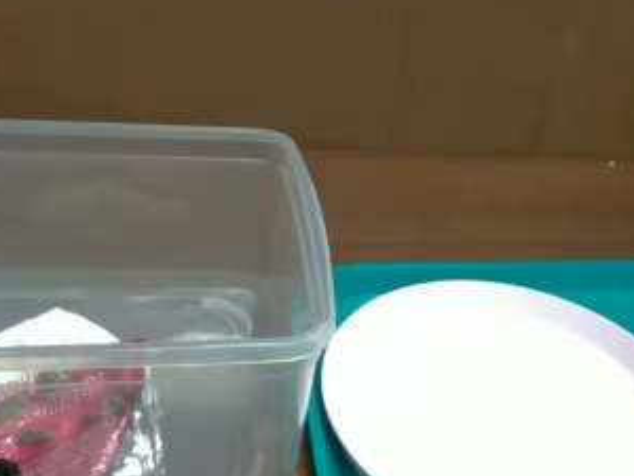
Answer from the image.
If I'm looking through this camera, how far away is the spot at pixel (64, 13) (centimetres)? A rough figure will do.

about 55 cm

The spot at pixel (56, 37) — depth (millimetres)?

about 559 mm

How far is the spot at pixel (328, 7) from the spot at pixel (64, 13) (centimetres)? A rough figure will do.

about 21 cm

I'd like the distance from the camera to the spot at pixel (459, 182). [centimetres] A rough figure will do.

about 59 cm

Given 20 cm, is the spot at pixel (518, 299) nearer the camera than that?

nope

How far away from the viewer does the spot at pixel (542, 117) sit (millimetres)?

about 633 mm

